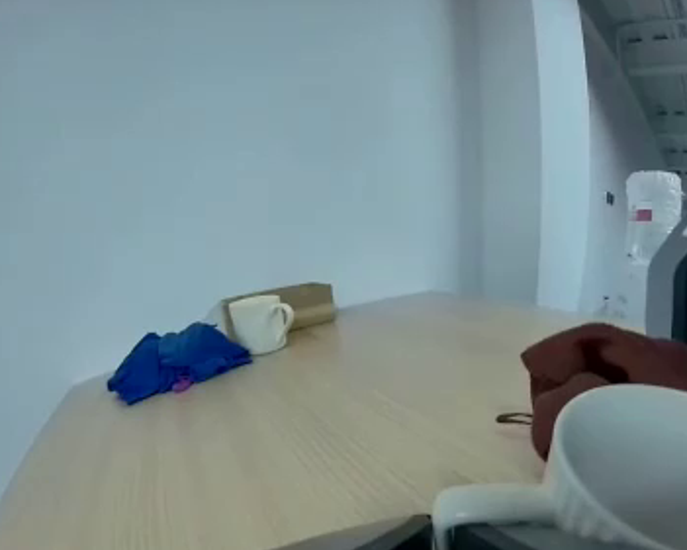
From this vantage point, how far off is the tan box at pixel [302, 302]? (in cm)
65.5 centimeters
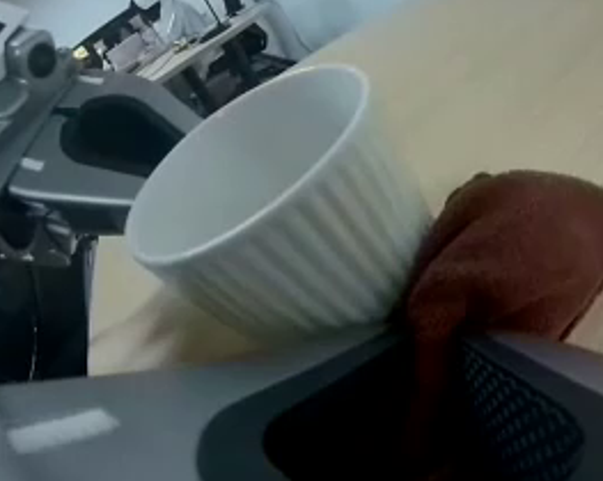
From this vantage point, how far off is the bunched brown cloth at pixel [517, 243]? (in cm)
9.8 centimeters
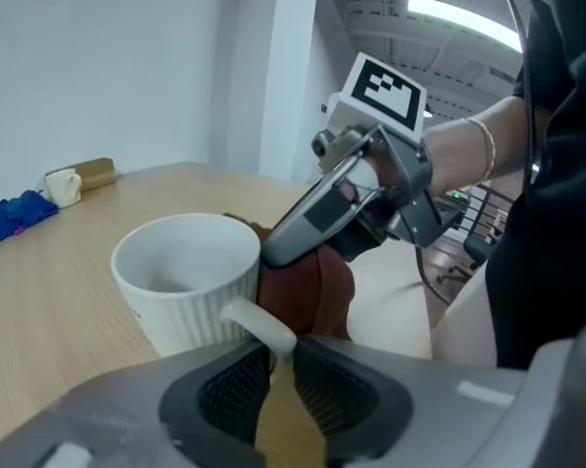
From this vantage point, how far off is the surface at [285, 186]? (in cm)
61.5 centimeters
